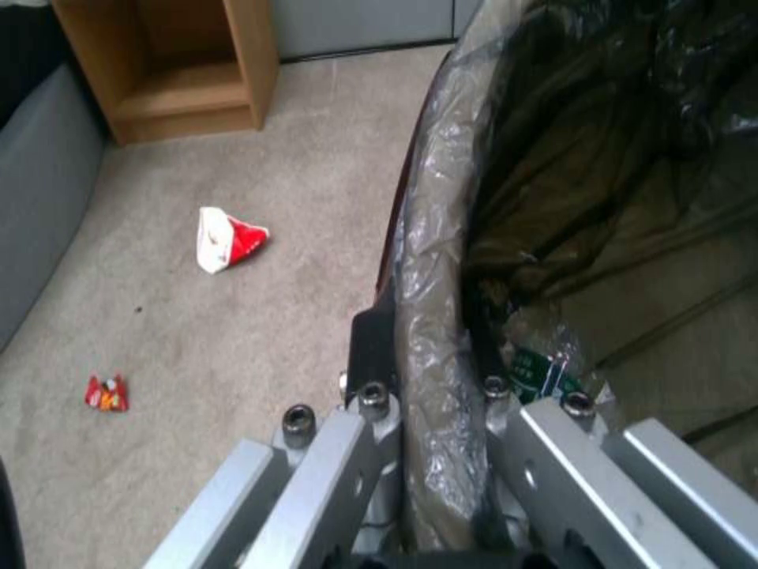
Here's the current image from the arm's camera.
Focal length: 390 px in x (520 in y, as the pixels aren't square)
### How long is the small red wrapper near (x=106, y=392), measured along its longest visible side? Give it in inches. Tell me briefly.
It's about 2.8 inches long.

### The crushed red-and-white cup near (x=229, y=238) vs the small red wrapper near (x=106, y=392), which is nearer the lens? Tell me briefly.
Pretty sure it's the small red wrapper.

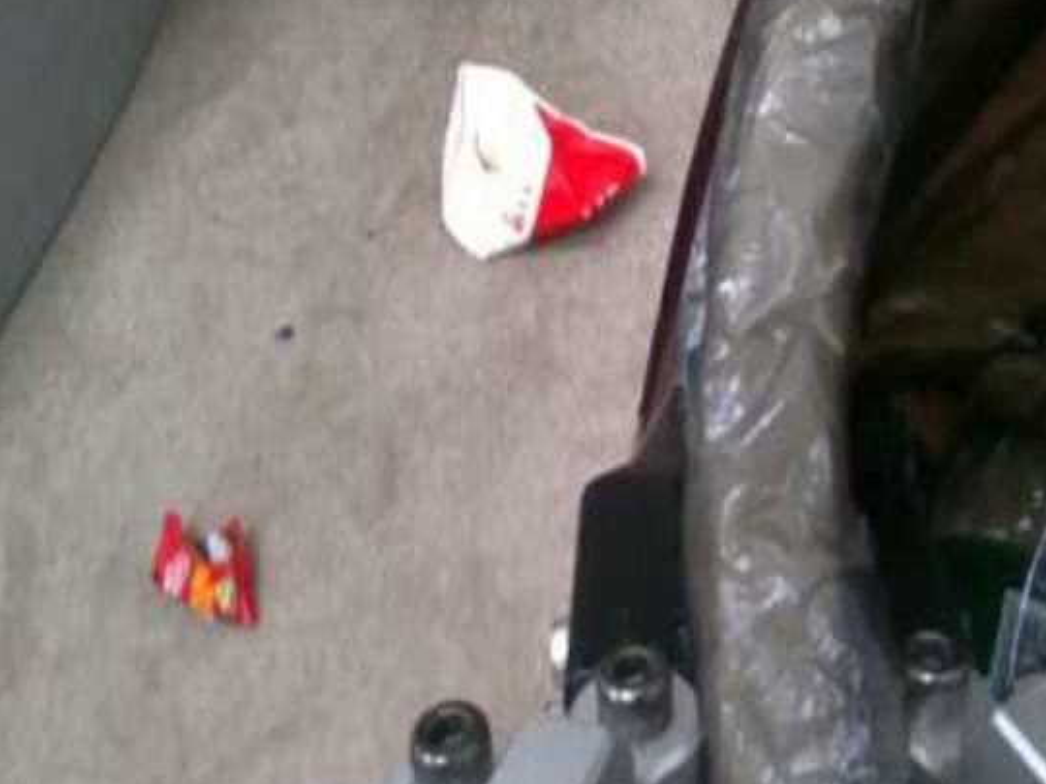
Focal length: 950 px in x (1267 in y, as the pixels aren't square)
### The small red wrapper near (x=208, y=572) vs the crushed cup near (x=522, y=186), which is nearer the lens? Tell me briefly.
Pretty sure it's the small red wrapper.

